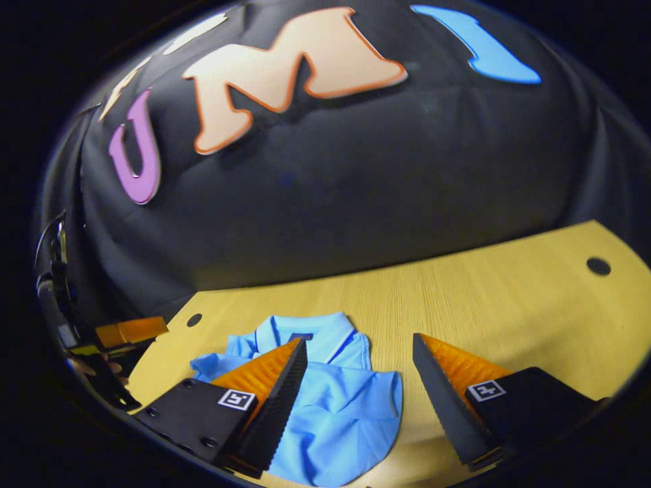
Prompt: Can you tell if pixel <494, 213> is more than 0.1 meters away from the camera?
Response: Yep

Prompt: What's the camera's distance to the shirt at <336, 407>? Tell me briefly.
Response: Looks like 0.16 meters.

Prompt: What is the depth separation between pixel <343, 180> and pixel <181, 264>, the farther of the two? Tell me briefly.
Response: Roughly 0.17 meters farther from the camera.

Prompt: How far is pixel <285, 407> from me, looking through this camera? Answer in a sentence.
Response: The depth is 0.08 meters.

